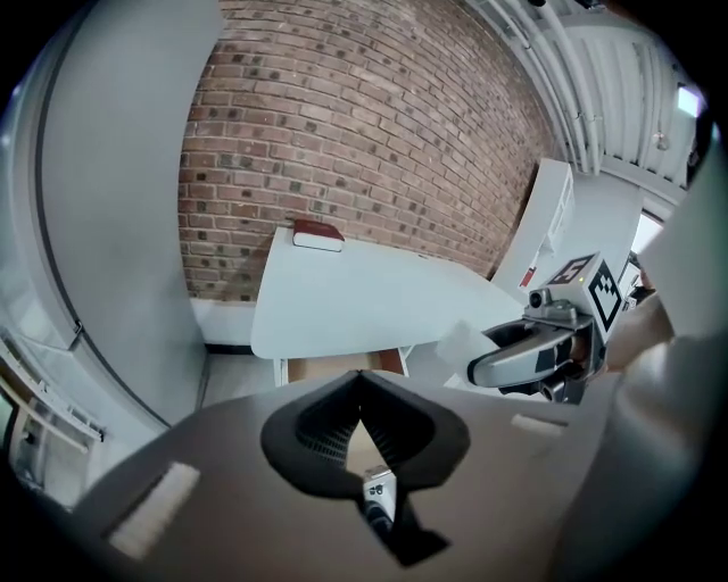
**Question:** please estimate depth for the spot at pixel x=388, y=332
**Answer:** Roughly 28.6 centimetres.

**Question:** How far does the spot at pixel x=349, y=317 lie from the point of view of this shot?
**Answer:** 28.9 centimetres, roughly.

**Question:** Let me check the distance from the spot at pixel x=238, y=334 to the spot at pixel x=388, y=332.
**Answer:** Around 87.8 centimetres.

